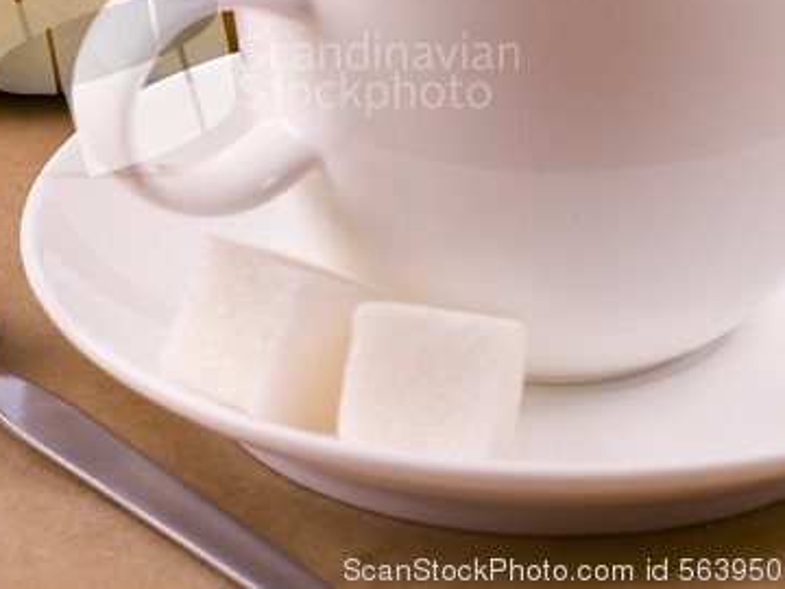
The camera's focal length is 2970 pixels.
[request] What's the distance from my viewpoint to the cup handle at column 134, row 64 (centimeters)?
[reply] 30.8 centimeters
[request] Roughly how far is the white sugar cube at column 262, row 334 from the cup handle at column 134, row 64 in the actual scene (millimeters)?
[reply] 32 millimeters
